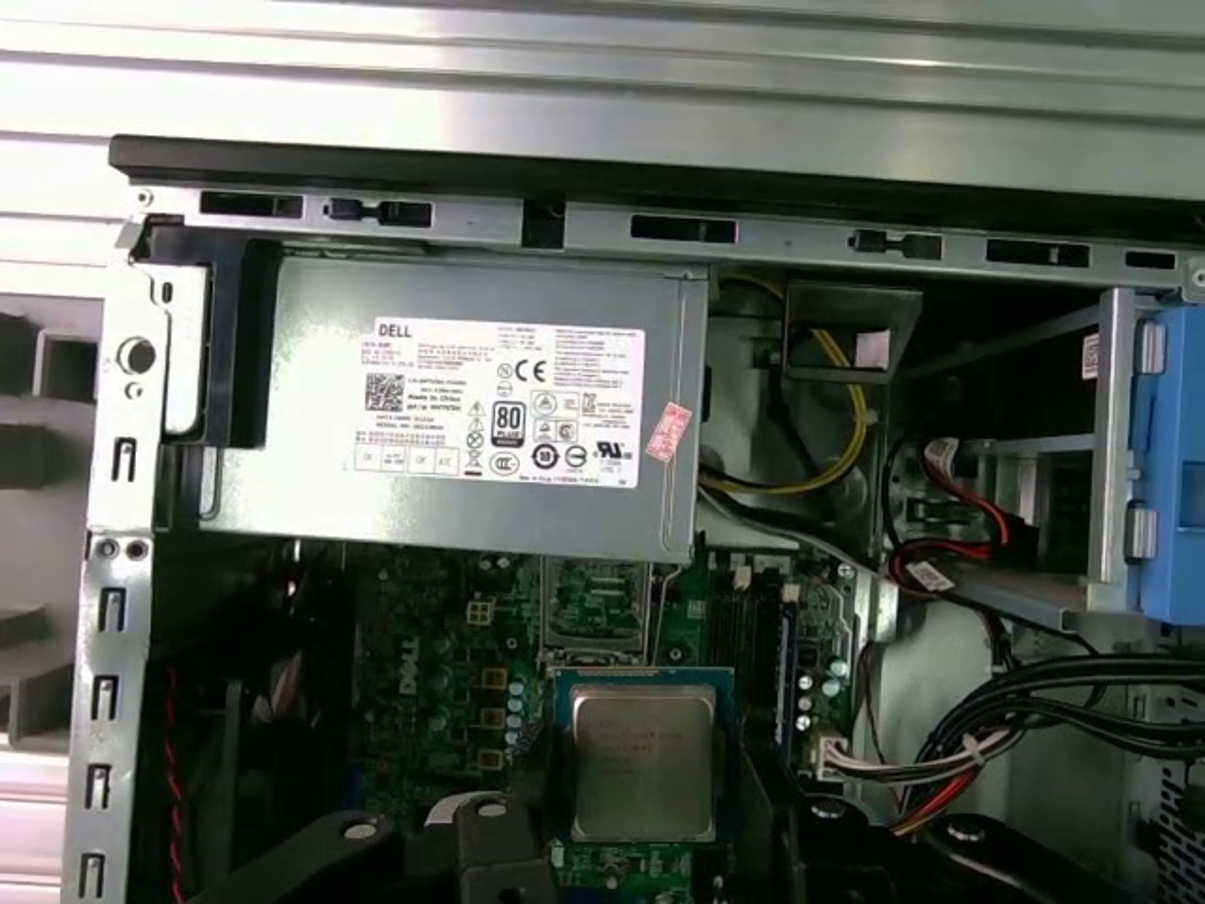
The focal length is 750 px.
Question: Measure longest side of the grey power supply at <465, 400>. Give it in centimetres. Roughly is fine.
Answer: 12

Question: Would a ruler show the grey power supply at <465, 400> as wider than 6 centimeters? Answer yes or no.
Answer: Yes

